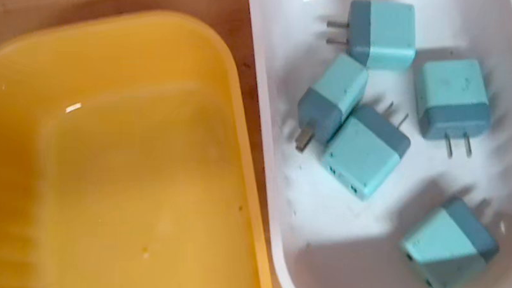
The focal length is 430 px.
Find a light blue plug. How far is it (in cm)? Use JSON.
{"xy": [367, 148], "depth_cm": 26.9}
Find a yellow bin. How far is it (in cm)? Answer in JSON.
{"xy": [105, 283], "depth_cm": 27.5}
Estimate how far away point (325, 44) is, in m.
0.321
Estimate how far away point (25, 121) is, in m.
0.283
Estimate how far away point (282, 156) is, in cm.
28.9
